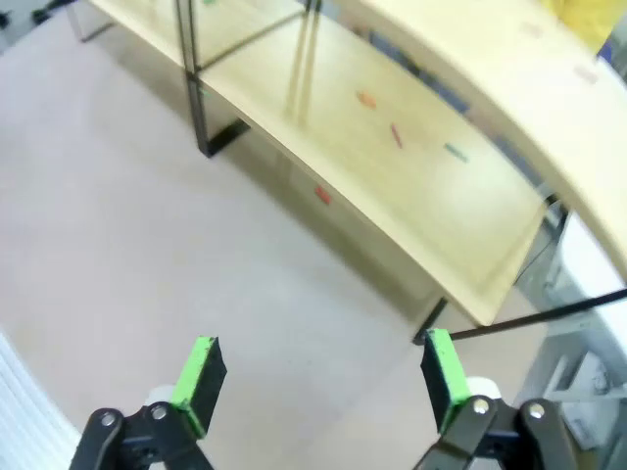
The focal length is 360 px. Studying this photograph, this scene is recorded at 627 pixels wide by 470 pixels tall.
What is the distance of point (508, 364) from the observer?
1.569 feet

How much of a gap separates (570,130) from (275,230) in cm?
37.9

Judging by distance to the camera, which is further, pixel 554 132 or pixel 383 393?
pixel 383 393

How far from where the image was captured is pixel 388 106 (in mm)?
375

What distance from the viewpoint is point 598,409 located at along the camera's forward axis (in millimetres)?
1196

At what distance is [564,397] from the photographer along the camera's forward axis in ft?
3.770

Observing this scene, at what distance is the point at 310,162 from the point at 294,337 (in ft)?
0.741

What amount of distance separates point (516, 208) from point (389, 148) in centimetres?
16.6

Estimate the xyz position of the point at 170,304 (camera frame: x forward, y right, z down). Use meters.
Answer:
(0.423, -0.188, 0.081)

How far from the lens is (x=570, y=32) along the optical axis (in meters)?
0.220

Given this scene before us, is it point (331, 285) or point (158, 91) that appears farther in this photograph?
point (158, 91)

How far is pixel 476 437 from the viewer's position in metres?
0.077

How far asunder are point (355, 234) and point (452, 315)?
187mm

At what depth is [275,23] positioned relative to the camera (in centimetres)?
39.6

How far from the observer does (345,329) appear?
456 millimetres

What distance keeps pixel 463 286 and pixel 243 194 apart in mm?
316

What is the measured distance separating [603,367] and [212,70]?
1921 mm

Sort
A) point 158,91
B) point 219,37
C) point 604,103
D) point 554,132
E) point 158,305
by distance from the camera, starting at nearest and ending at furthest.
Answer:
1. point 554,132
2. point 604,103
3. point 219,37
4. point 158,305
5. point 158,91

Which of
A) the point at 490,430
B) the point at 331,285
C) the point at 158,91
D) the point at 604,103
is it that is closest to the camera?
the point at 490,430

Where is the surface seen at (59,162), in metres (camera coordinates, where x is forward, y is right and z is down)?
(0.448, -0.409, -0.125)

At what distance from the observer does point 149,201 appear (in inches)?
18.09

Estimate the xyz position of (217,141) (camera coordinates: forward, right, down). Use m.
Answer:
(0.497, -0.149, -0.147)

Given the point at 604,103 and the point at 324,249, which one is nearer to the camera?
the point at 604,103
